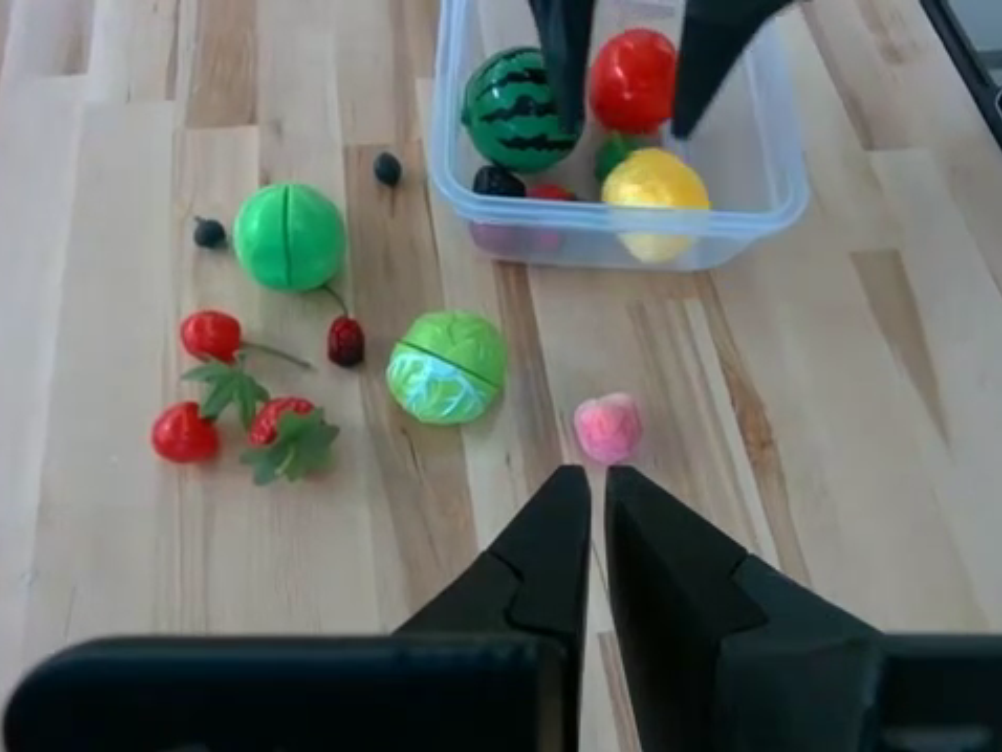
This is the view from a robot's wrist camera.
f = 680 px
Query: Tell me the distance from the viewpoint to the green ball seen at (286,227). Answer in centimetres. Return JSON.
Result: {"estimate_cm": 29.8}
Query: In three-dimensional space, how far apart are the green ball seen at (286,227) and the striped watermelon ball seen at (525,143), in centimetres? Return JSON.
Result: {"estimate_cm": 12.3}
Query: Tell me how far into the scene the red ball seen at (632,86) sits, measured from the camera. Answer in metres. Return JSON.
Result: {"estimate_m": 0.340}
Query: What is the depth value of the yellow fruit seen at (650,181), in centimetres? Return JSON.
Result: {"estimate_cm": 32.0}
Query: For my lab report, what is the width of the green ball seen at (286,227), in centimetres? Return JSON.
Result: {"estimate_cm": 4.7}
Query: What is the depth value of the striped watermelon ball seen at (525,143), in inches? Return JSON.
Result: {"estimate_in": 13.4}
